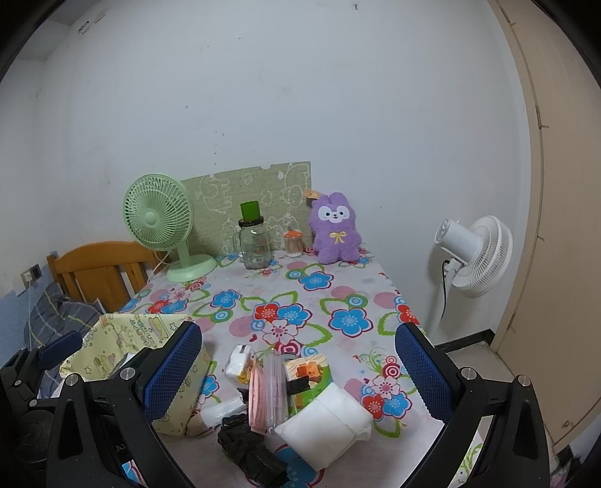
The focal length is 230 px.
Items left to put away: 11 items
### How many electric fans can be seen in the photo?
Two fans

### Is it more than 40 centimetres from the camera to the yellow cartoon-print fabric box seen at [176, 405]? Return JSON.
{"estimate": false}

### I'd like the distance from the camera to the small tissue pack seen at [236, 366]. (Unit: centimetres) Return JSON.
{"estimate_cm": 24.2}

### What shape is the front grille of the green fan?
The green fan's front grille is round.

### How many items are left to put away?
There are 11 items left to put away.

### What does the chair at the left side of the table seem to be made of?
The chair seems to be made of wood.

### Find the distance between the white pad pack seen at [324, 424] and the camera. (Unit: centimetres) Return JSON.
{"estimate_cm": 19.4}

### Straight-line distance, the yellow cartoon-print fabric box seen at [176, 405] to the spot seen at [263, 390]? (Unit: centimetres) Return JSON.
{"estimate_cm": 11.1}

